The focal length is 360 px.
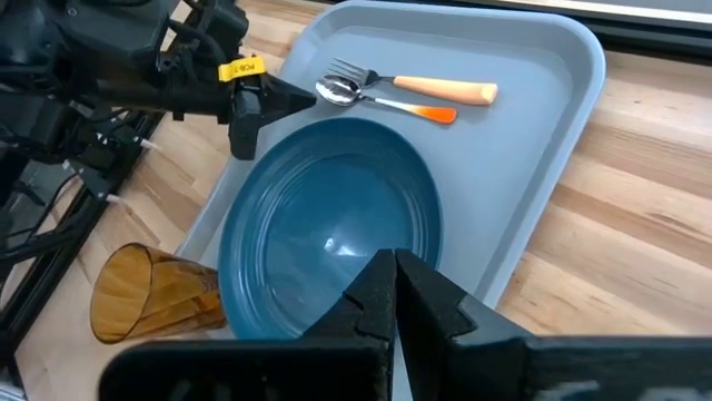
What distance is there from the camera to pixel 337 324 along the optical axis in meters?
0.062

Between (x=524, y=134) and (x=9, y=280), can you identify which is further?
(x=9, y=280)

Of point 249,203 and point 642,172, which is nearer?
point 642,172

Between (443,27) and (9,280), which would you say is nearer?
(443,27)

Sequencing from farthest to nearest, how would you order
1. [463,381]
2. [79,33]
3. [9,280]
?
1. [9,280]
2. [79,33]
3. [463,381]

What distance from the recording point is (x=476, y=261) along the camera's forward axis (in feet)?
0.982

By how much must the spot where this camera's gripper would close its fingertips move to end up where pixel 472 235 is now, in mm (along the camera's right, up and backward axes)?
(84, -11, -198)

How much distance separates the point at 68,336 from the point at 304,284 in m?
0.437

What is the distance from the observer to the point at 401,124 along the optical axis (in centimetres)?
37.7

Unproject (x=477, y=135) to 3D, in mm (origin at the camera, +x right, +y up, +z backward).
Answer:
(107, 61, -333)

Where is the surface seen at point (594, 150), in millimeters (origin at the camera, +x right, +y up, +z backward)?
(186, 40, -285)

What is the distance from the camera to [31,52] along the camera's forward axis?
259mm

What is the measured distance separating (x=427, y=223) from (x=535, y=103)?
5.64 inches

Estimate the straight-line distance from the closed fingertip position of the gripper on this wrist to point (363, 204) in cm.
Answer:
25.5

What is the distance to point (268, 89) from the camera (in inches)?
14.36

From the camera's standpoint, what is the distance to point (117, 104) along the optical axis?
31.5 cm

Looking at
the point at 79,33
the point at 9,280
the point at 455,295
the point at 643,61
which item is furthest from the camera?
the point at 9,280

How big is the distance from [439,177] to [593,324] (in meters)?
0.166

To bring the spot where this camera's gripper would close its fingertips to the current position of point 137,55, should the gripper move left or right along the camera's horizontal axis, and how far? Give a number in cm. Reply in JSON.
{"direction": "left", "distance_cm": 17.6}

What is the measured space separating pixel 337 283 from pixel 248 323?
9.8cm

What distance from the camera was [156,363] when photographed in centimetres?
3.4

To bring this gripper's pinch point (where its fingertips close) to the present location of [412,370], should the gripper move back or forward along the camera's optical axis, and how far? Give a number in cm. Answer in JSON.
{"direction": "back", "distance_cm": 2.6}

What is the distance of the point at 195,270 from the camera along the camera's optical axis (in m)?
0.361

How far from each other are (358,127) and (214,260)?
243 millimetres

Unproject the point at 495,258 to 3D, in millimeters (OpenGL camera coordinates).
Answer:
(107, -46, -288)

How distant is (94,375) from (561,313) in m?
0.576

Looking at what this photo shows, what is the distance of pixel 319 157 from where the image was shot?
0.389m
